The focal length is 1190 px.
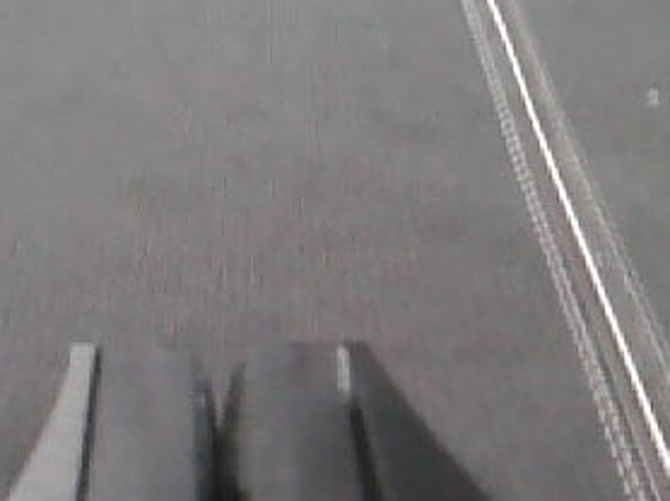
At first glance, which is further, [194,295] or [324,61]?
[324,61]

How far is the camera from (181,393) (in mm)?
101

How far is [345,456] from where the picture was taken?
97mm

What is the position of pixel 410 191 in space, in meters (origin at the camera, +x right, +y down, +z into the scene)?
(0.030, -0.024, 0.486)

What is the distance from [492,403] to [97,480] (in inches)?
12.01

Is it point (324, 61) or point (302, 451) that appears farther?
point (324, 61)

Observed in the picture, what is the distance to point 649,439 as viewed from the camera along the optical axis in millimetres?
377

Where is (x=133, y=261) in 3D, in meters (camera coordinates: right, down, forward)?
(-0.075, 0.004, 0.446)

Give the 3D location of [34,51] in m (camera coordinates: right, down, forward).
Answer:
(-0.153, -0.101, 0.592)

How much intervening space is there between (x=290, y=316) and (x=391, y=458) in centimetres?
32.5

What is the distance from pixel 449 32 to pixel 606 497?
309mm

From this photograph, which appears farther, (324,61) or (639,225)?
(324,61)

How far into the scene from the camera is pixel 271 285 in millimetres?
435

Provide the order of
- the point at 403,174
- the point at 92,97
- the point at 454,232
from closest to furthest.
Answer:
the point at 454,232 → the point at 403,174 → the point at 92,97

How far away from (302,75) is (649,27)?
0.590ft

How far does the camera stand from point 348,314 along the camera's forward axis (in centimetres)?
42.2

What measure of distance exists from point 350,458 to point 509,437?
28.8cm

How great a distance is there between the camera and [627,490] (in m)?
0.361

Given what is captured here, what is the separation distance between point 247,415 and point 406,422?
0.043 feet

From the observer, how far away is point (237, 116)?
0.537 meters

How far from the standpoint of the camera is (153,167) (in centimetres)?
50.0

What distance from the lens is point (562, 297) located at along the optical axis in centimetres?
43.3

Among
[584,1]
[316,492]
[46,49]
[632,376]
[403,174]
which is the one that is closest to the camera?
[316,492]
